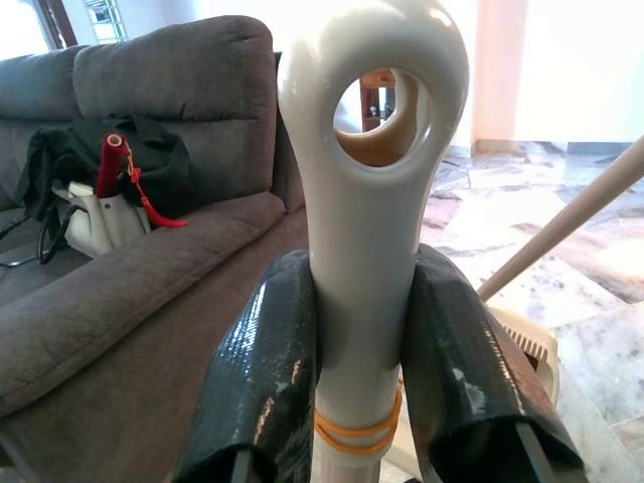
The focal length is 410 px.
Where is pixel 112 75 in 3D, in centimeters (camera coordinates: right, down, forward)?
(-54.5, -41.8, 104.5)

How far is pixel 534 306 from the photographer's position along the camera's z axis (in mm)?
1274

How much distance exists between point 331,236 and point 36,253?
46.20 inches

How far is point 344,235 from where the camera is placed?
0.070 m

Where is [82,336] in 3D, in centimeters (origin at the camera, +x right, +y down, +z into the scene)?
(-36.2, 14.4, 60.8)

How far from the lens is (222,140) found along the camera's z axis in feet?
2.980

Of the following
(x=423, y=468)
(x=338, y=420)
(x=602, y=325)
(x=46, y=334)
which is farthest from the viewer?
(x=602, y=325)

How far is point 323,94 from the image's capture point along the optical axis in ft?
0.200

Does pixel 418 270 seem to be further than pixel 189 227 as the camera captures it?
No

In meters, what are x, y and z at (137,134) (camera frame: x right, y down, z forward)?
(-0.430, -0.241, 0.936)

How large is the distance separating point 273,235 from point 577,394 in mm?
816

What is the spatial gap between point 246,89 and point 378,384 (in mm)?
889

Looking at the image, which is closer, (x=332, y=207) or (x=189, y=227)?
(x=332, y=207)

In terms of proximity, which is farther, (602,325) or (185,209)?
(602,325)

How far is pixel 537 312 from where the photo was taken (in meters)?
1.248

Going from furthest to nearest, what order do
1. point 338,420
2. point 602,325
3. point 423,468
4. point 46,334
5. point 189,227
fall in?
1. point 602,325
2. point 189,227
3. point 46,334
4. point 338,420
5. point 423,468

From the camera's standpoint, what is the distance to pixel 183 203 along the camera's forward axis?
35.05 inches

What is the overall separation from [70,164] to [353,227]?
1035mm

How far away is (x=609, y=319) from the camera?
1184 millimetres

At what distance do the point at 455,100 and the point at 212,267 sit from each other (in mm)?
796

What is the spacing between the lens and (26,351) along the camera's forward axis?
566 mm

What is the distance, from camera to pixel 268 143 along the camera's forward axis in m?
0.941

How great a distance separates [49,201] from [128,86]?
0.338 meters
